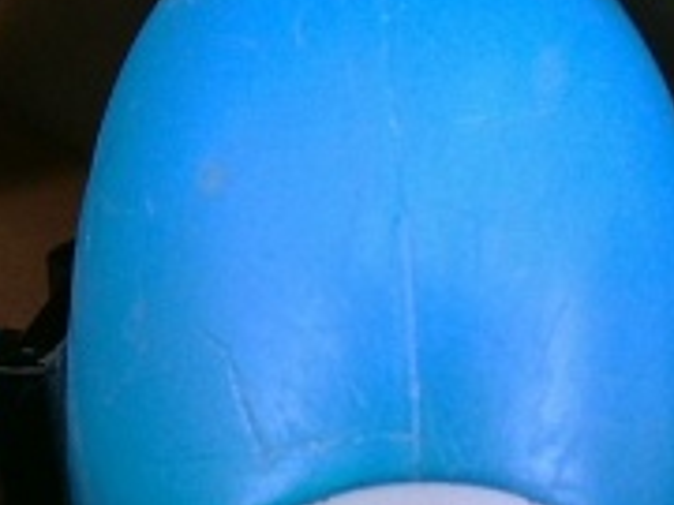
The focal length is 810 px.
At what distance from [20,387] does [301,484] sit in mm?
30

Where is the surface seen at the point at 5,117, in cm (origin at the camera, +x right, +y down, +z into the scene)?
(-8.0, -3.3, 19.1)

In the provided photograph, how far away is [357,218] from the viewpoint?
0.067 m

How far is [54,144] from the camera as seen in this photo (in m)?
0.198

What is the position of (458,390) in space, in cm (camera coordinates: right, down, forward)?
(0.9, 1.1, 6.4)

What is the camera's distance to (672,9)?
80mm

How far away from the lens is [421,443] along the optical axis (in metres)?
0.063

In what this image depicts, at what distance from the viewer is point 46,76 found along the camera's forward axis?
0.198 meters

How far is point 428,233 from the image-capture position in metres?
0.067

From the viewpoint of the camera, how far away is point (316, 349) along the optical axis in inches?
2.54

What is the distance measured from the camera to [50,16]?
19.4 cm

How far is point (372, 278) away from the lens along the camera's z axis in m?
0.066

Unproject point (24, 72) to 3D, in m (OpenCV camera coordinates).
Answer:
(-0.078, -0.045, 0.197)
